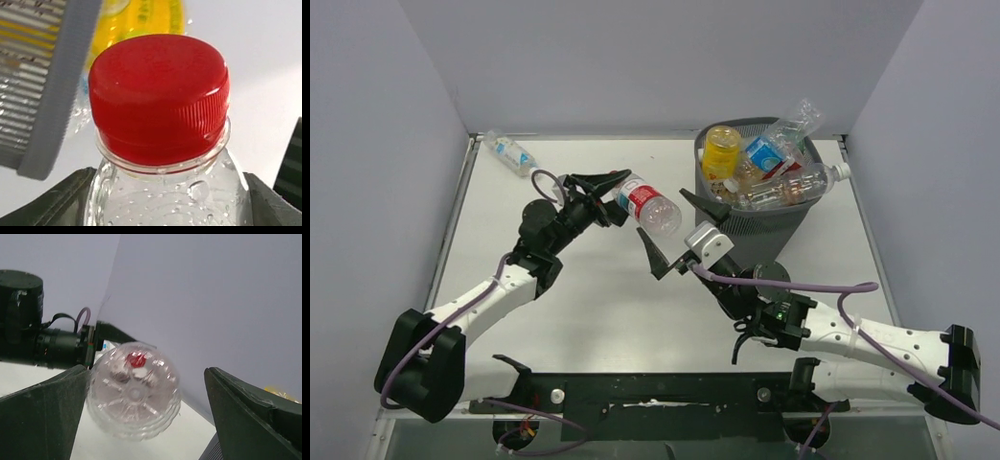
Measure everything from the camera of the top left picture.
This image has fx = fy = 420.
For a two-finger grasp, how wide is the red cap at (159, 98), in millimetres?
35 millimetres.
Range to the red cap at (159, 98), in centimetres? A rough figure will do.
10 centimetres.
